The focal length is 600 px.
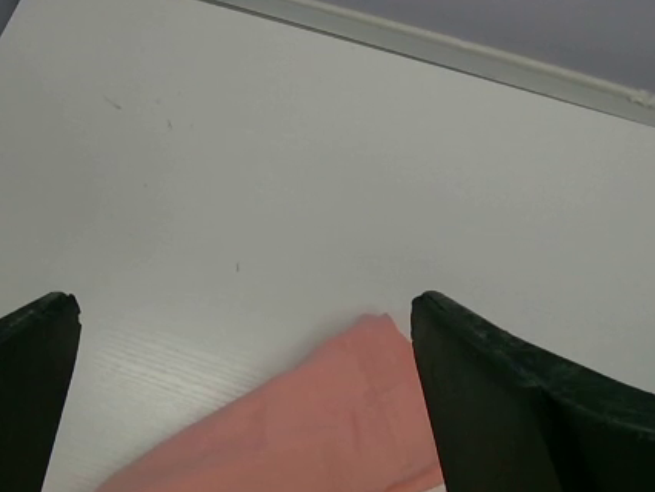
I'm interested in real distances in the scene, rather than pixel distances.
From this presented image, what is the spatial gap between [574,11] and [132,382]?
1.569ft

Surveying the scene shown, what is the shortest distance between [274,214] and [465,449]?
40.0 cm

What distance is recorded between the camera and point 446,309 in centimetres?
12.9

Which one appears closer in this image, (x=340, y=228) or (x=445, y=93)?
(x=340, y=228)

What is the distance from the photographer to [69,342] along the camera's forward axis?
138 millimetres

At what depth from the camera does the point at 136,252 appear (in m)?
0.48

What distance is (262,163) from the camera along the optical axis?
51.8 cm

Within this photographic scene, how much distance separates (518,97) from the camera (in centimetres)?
57.4

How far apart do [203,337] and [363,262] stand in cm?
14.3

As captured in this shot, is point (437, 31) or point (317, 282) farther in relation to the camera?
point (437, 31)

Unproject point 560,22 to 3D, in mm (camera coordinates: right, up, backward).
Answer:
(205, 198, -546)

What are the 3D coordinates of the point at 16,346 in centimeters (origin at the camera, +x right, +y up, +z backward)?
(-5.9, -1.9, -10.9)

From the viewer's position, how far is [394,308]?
0.49 m

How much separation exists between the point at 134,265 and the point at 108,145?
0.11 m

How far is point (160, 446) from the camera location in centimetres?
42.4

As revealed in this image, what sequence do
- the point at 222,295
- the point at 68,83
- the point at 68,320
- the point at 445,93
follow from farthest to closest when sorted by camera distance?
1. the point at 445,93
2. the point at 68,83
3. the point at 222,295
4. the point at 68,320

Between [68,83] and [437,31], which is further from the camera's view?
[437,31]

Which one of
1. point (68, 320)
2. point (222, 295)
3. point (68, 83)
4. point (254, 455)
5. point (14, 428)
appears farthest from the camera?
point (68, 83)

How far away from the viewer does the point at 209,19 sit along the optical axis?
561 mm

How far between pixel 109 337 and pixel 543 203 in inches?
14.98

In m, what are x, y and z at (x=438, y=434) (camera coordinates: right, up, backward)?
(0.024, -0.041, -0.133)

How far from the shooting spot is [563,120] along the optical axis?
22.48 inches

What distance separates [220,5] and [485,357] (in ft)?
1.82
